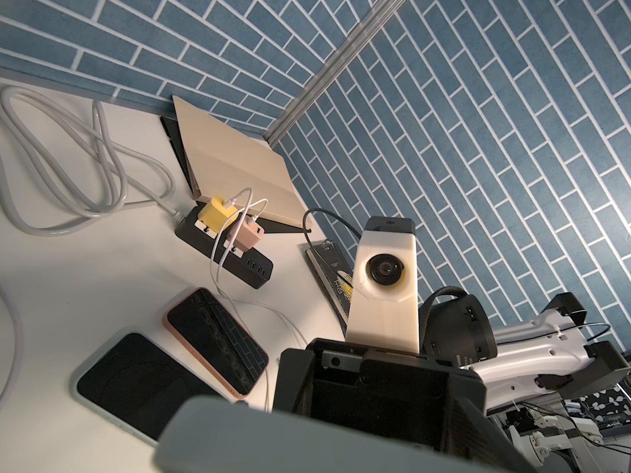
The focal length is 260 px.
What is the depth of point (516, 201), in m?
0.66
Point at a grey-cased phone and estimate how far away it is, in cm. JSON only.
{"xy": [144, 380], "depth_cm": 28.1}
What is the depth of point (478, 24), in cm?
60.8
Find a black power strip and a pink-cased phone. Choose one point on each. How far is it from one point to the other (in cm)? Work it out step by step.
Black power strip: at (250, 271), depth ≈ 44.2 cm
Pink-cased phone: at (216, 341), depth ≈ 35.9 cm
Offset in the image plane ≈ 8.4 cm
Depth offset = 44.2 - 35.9 = 8.3 cm
Straight-line distance = sqrt(offset in the image plane^2 + depth offset^2) = sqrt(8.4^2 + 8.3^2) = 11.8 cm
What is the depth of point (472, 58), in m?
0.63
